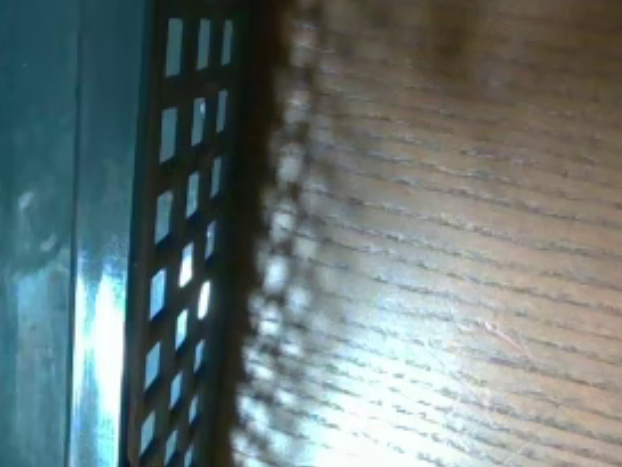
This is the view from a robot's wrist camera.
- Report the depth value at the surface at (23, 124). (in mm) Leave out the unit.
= 168
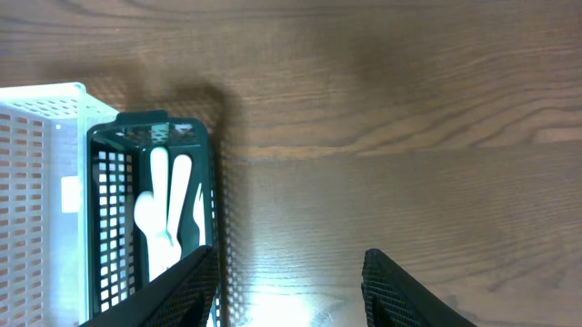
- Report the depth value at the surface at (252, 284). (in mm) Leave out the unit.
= 370
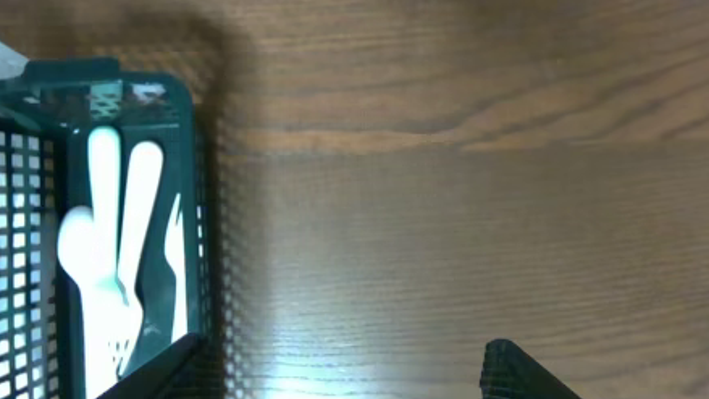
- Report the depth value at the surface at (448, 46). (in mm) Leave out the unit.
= 375
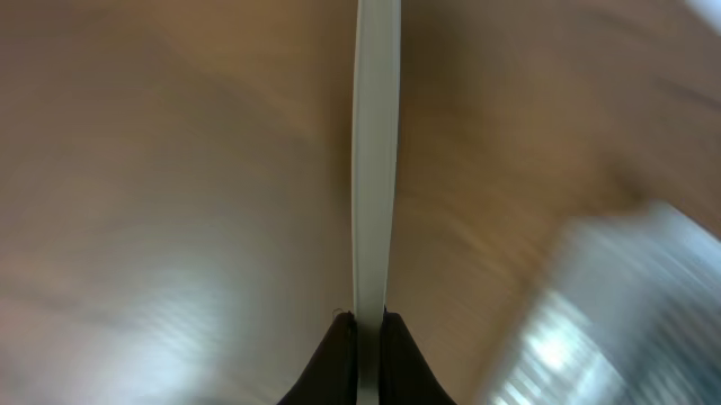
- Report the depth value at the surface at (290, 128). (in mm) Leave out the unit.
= 276
